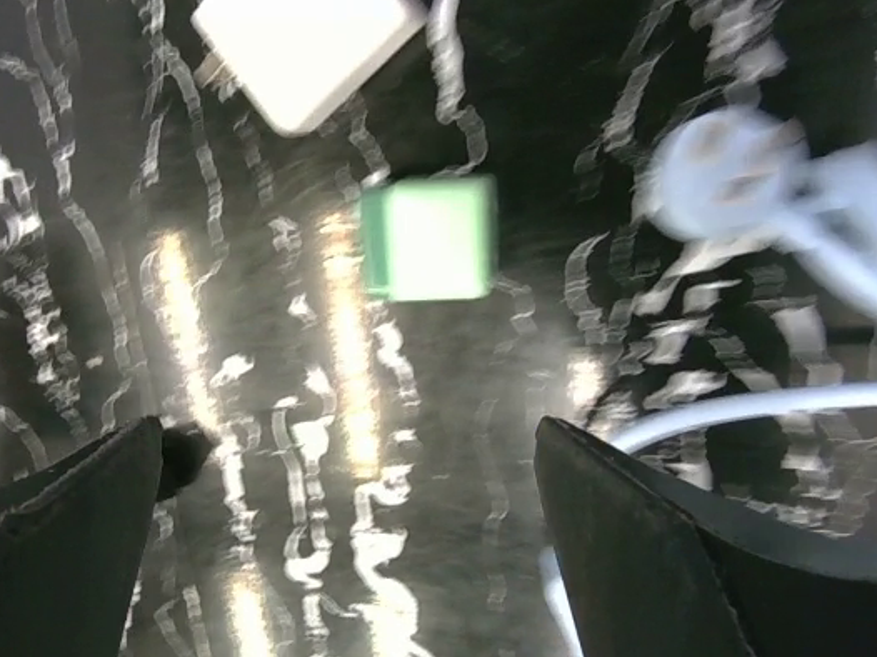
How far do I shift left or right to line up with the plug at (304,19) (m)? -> 0.014m left
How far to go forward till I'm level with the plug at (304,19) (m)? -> roughly 0.136m
